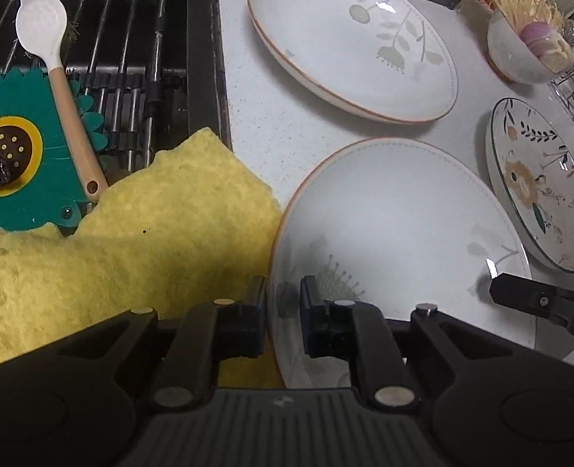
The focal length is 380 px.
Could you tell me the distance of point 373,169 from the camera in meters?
0.20

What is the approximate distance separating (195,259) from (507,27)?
1.312ft

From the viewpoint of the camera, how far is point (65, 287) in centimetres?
15.0

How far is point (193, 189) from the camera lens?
0.20 m

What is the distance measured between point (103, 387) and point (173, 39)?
255 millimetres

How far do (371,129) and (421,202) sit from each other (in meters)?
0.08

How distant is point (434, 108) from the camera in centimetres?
26.1

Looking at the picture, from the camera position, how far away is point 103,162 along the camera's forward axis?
265 mm

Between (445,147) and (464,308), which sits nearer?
(464,308)

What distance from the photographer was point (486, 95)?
0.35m

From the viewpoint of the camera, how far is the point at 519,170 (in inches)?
12.39

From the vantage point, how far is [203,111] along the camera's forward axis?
0.721 feet

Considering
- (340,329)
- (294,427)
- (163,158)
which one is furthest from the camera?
(163,158)

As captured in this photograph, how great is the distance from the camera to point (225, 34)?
9.70 inches

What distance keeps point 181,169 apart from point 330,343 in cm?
13.8

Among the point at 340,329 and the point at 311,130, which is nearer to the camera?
the point at 340,329

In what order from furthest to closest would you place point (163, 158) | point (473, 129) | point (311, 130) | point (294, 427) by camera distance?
point (473, 129) > point (311, 130) > point (163, 158) > point (294, 427)

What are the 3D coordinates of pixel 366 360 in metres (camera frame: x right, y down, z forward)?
(0.017, 0.027, 0.076)

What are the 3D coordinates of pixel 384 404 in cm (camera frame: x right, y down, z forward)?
(1.7, 3.1, 6.0)

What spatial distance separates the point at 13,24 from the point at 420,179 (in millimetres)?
406

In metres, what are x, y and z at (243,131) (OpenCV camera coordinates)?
(-0.027, -0.062, 0.225)

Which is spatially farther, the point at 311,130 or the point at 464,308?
the point at 311,130

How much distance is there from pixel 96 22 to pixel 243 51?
191mm
